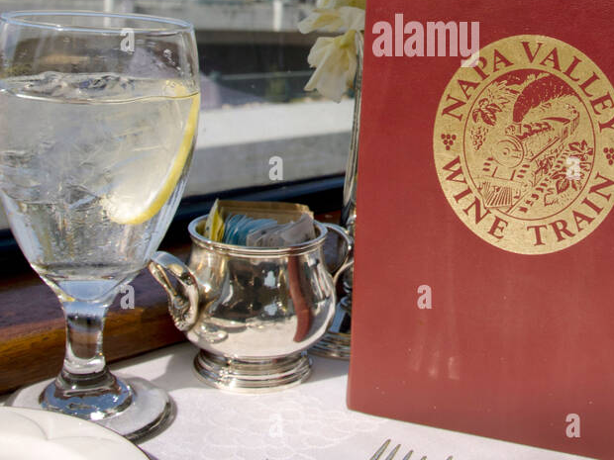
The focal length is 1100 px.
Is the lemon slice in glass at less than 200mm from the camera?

no

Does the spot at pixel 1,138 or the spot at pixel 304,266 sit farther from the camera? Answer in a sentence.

Between the spot at pixel 1,138 and the spot at pixel 304,266, the one lying at greater depth is the spot at pixel 304,266.

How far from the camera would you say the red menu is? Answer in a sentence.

Along the camera's viewing axis, the red menu is 428mm out.

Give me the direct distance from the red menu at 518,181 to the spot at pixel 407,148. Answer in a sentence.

The red menu at 518,181 and the spot at pixel 407,148 are 48mm apart.

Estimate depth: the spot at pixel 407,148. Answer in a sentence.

The estimated depth of the spot at pixel 407,148 from the camera is 443mm.

